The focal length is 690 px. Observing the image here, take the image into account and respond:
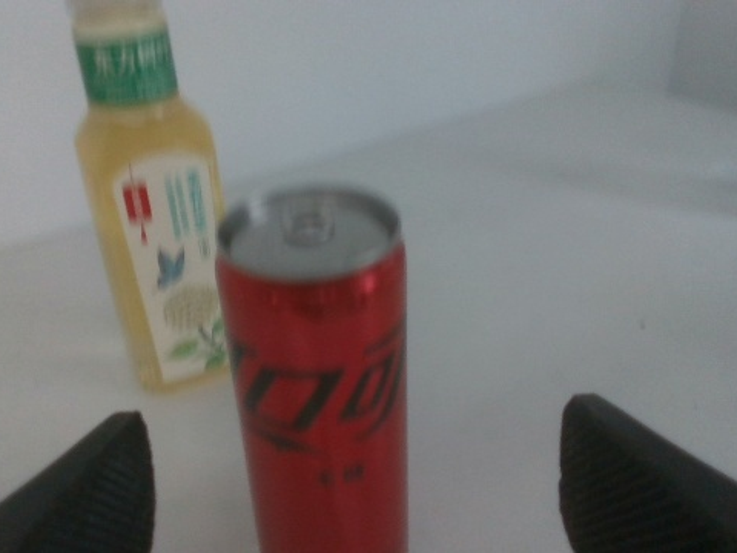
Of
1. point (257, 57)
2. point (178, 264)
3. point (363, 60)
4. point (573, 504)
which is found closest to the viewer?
point (573, 504)

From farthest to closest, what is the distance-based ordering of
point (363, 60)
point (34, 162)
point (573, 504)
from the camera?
point (363, 60)
point (34, 162)
point (573, 504)

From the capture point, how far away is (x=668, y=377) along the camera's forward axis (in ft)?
1.19

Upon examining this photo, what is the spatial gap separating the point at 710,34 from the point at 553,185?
0.41 meters

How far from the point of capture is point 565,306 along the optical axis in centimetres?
42.4

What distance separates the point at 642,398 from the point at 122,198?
266 mm

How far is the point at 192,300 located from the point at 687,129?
53.3 cm

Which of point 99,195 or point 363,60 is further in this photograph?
point 363,60

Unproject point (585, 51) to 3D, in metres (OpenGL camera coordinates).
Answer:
(0.243, 0.252, -0.795)

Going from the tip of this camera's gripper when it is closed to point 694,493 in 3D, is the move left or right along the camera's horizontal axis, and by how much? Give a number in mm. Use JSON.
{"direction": "right", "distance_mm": 40}

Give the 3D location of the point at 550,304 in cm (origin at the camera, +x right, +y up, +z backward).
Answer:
(11.0, -1.7, -42.6)

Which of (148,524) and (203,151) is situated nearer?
(148,524)

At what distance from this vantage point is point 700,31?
0.84 meters

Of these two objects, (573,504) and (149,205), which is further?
(149,205)

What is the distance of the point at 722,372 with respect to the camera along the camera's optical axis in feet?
1.19

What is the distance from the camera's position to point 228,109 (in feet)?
1.92

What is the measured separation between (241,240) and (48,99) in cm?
38.1

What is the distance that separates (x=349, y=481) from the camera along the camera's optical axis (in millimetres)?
215

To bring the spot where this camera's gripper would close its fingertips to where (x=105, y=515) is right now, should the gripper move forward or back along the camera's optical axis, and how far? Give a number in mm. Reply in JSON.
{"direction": "back", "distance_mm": 22}

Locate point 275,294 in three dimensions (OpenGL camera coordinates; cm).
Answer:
(-2.4, -0.5, -17.9)

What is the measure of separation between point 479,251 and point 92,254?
286mm

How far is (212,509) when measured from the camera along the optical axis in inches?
11.75

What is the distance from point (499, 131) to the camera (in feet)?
2.32

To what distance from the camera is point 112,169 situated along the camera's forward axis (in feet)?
0.99

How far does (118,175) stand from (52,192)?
0.27m

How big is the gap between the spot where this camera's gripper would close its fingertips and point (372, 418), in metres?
0.09

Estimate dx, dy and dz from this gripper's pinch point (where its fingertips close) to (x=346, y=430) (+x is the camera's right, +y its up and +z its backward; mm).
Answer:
(-5, -14, -82)
